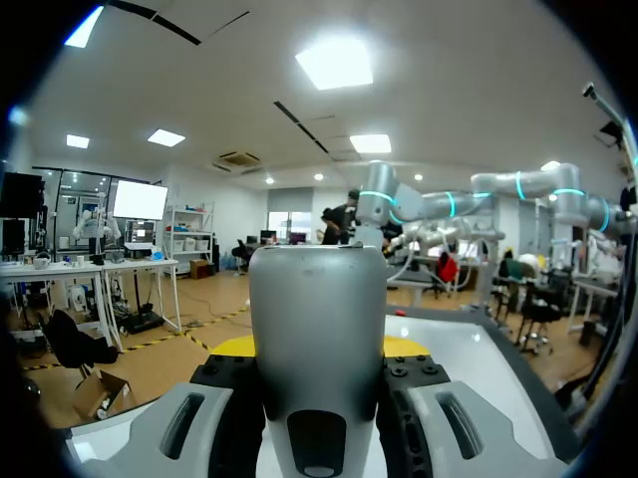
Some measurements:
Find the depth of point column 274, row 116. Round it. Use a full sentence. From where the picture was taken, point column 274, row 116 is about 94 in away.
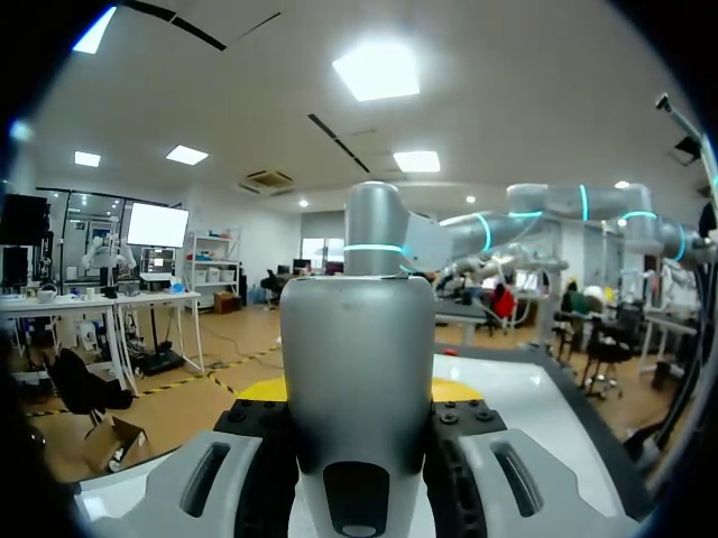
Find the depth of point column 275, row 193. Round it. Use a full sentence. From where the picture was taken, point column 275, row 193 is about 185 in away.
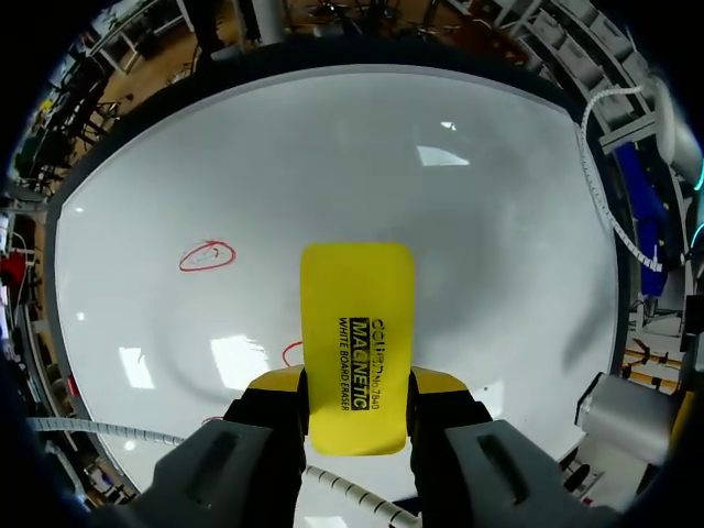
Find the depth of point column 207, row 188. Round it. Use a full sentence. From where the picture was taken, point column 207, row 188 is about 6 in away.
